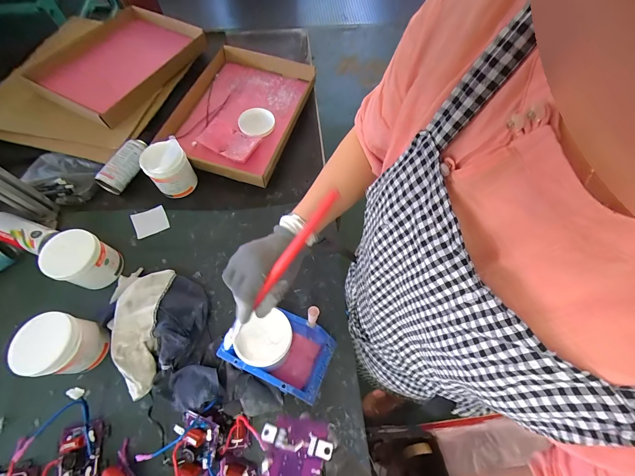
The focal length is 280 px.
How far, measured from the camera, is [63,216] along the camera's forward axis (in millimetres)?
647

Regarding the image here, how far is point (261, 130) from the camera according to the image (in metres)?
0.765

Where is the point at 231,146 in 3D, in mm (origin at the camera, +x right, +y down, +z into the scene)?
(-227, -242, 739)

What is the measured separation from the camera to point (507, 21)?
0.170m

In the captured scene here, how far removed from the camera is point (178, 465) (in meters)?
0.441

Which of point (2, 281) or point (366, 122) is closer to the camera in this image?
point (366, 122)

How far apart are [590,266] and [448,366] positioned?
0.141m

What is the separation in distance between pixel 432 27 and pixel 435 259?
6.93 inches

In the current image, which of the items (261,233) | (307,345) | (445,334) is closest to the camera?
(445,334)

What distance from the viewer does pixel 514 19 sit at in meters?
0.164

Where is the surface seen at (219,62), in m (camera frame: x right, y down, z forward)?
(-0.297, -0.529, 0.844)

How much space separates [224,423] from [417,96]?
54.4 cm

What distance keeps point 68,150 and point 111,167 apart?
0.193 meters

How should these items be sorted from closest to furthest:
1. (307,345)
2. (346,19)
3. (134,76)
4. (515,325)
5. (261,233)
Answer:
(515,325)
(307,345)
(261,233)
(134,76)
(346,19)

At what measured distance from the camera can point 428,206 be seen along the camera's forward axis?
223mm

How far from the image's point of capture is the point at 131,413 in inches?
19.63

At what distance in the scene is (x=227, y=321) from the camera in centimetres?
57.7

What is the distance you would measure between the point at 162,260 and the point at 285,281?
0.381m

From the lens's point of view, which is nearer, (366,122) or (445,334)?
(445,334)

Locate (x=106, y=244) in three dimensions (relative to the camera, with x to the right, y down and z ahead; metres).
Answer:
(-0.450, 0.013, 0.595)

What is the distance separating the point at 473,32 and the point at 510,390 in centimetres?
24.4

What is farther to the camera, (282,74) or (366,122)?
(282,74)

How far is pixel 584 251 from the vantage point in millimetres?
151
